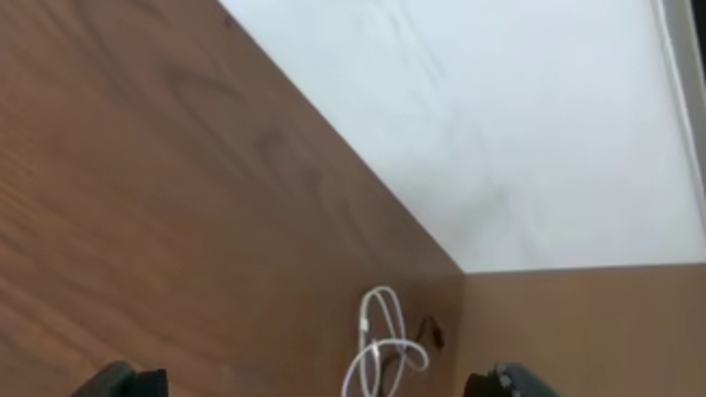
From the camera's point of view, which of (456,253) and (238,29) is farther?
(456,253)

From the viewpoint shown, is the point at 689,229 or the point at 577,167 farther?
the point at 689,229

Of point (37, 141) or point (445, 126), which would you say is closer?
point (37, 141)

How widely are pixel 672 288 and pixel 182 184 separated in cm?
74.2

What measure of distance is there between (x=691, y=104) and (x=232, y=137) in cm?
46.7

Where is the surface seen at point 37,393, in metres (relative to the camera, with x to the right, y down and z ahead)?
(-0.200, 0.123, 0.441)

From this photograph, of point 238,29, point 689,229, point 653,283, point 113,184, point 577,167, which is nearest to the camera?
point 113,184

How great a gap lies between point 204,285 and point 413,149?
1.125 feet

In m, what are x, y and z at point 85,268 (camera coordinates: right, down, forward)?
(-0.186, 0.048, 0.481)

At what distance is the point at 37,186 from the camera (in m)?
0.451

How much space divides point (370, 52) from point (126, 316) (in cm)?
34.1

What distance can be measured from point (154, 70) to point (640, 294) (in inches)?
30.43

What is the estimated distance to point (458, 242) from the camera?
106.0 centimetres

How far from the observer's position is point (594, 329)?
1033mm

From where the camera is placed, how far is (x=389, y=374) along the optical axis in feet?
2.910

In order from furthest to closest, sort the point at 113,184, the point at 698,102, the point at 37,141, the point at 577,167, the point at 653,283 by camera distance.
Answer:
the point at 653,283
the point at 577,167
the point at 698,102
the point at 113,184
the point at 37,141

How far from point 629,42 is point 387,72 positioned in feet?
0.746

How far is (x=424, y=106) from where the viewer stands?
75.5 cm

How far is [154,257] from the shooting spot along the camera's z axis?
21.31 inches

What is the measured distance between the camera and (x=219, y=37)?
2.088ft

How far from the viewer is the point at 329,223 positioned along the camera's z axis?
788 mm

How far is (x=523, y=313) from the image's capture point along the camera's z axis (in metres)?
1.091

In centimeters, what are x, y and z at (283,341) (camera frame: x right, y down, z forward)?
(-6.8, 13.9, 69.0)
